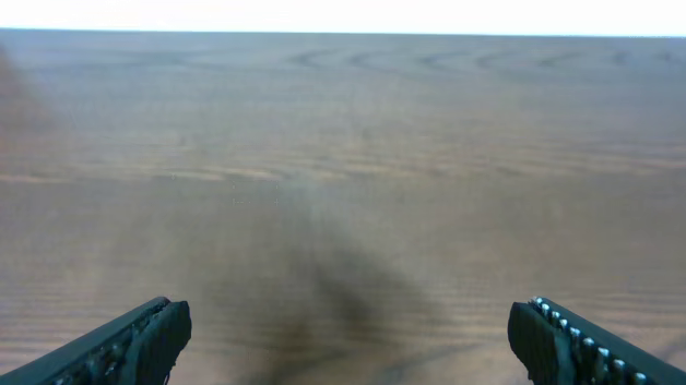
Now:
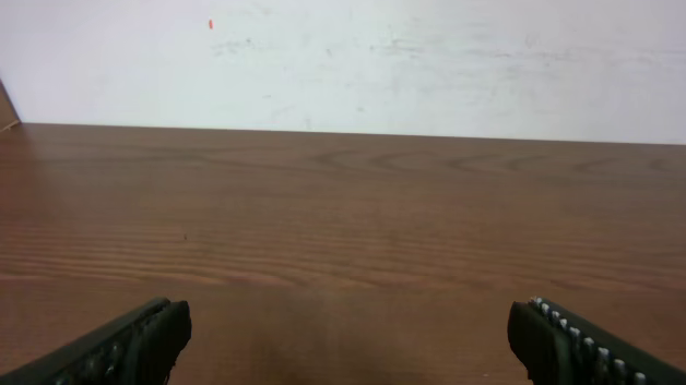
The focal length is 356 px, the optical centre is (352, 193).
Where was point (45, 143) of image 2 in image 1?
[16, 49]
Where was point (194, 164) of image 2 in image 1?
[176, 68]
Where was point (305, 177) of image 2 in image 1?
[285, 79]
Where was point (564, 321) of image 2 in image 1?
on the gripper
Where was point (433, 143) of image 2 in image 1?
[409, 39]
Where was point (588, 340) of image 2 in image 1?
on the gripper
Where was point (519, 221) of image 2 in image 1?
[480, 117]
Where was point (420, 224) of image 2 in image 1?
[391, 122]
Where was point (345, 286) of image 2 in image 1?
[325, 177]
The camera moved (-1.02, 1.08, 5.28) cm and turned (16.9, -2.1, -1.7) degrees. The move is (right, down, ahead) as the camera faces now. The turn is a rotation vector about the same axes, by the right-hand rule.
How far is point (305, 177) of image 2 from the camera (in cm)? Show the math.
In image 1: (285, 79)
Lens distortion: small
Without the rotation = (285, 79) rotated by (-16.9, 2.1, 1.7) degrees = (303, 186)
Shift in y = 186 - 177 = 9 px, too small to triangulate
Estimated depth ≈ 48.4 cm
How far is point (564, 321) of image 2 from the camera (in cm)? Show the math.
In image 1: it moves with the camera, so can't triangulate
Estimated depth ≈ 7.7 cm
